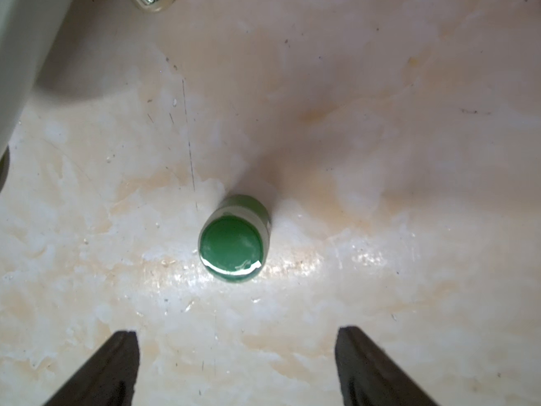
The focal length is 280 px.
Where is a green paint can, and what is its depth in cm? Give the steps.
Pixel: (235, 233)
Edge pixels: (202, 229), (268, 246)
Apparent size = √((268 − 202)² + (246 − 229)²) = 68 px
True size ≈ 3.1 cm
Depth = focal length × true size ÷ apparent size = 280 × 3.1 ÷ 68 = 12.8 cm
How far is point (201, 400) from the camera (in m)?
0.195
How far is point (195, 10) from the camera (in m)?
0.141
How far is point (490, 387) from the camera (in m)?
0.153
